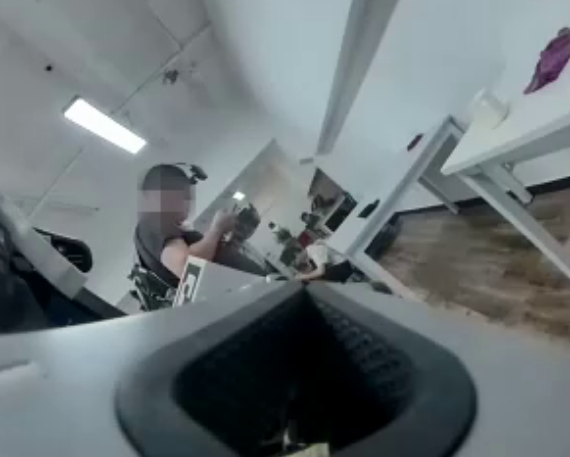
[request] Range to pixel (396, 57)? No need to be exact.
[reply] About 1.3m
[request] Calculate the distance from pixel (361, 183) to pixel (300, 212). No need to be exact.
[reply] About 1.6m
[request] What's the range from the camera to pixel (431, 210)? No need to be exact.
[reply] About 2.9m
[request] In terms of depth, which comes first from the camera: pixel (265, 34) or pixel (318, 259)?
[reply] Pixel (265, 34)
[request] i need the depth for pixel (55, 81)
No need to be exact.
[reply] About 2.0m
